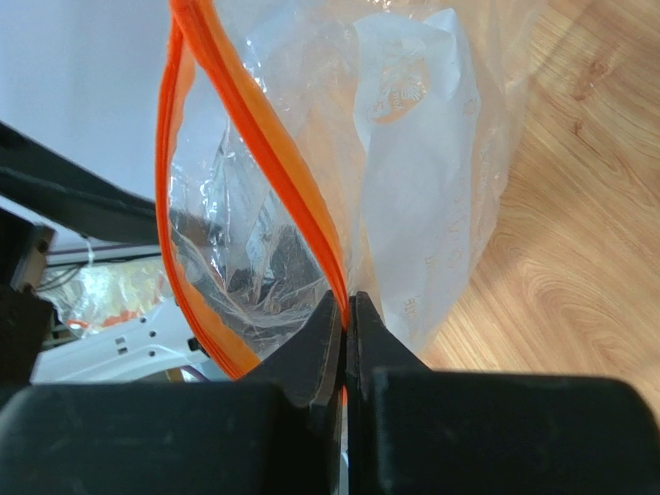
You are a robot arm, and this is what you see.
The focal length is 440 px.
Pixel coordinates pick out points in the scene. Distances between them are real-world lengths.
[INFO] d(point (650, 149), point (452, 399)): 0.286 m
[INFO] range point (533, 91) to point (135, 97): 0.505 m
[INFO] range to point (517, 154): 0.314 m
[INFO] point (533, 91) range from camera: 0.300 m
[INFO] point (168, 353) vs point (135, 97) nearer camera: point (168, 353)
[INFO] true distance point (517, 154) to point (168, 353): 0.352 m
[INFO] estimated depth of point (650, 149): 0.248 m
